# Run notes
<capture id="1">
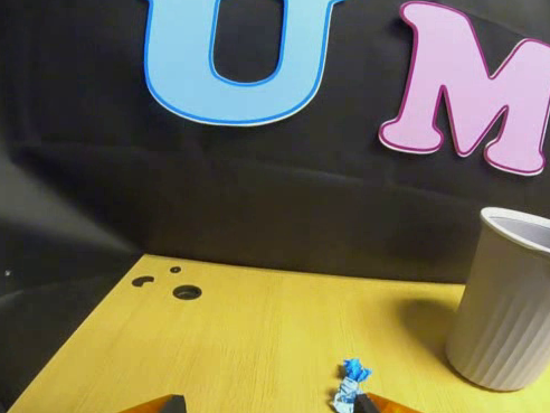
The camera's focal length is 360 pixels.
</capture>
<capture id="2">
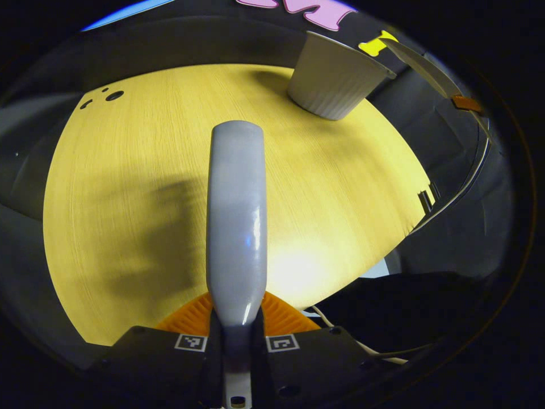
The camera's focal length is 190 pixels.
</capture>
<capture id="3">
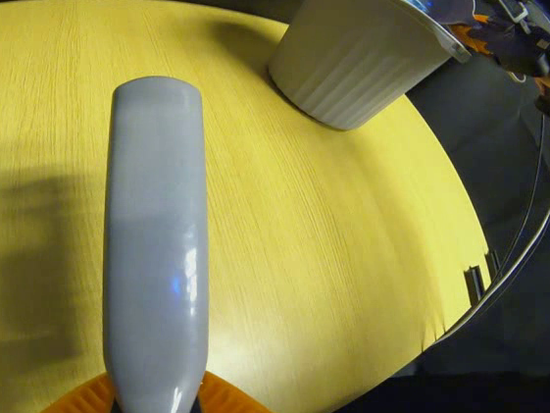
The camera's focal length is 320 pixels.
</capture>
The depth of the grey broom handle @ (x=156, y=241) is 10.0 centimeters.
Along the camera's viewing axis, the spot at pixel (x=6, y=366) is 12.5 centimeters out.
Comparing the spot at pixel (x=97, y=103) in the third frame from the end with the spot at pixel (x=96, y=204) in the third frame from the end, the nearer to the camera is the spot at pixel (x=97, y=103) in the third frame from the end.
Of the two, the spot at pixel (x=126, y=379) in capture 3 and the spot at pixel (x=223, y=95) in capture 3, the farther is the spot at pixel (x=223, y=95) in capture 3.
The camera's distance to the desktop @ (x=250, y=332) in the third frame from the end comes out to 49.6 centimeters.
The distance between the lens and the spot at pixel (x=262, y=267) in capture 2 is 10.3 centimeters.
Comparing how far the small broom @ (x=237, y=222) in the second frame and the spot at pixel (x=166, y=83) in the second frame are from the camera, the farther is the spot at pixel (x=166, y=83) in the second frame.
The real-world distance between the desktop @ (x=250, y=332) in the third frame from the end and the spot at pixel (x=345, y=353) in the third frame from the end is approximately 14.5 centimeters.
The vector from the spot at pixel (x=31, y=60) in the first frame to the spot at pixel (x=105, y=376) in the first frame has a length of 55.6 centimeters.
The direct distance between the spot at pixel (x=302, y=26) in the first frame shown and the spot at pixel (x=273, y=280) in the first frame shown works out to 48.9 centimeters.
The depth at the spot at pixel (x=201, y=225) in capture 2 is 20.9 centimeters.
